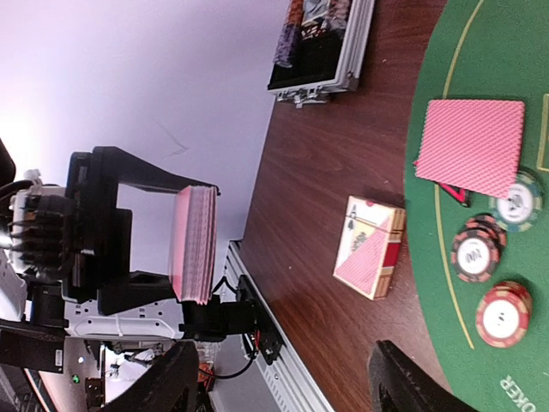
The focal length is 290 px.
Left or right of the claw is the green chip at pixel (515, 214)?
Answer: right
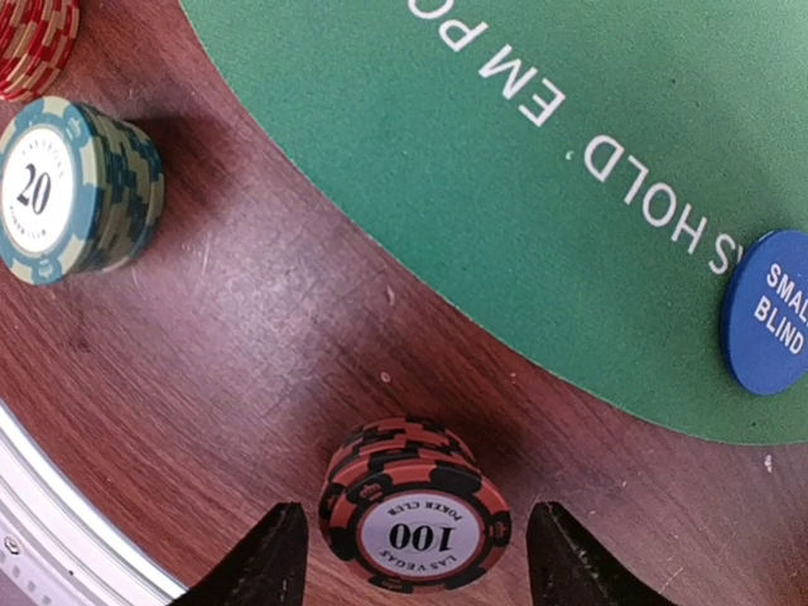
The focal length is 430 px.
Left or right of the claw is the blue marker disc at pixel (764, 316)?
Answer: right
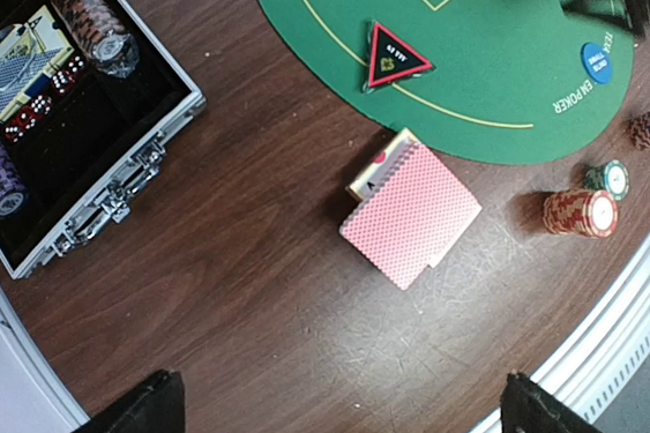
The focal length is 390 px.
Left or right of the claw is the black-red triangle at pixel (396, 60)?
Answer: right
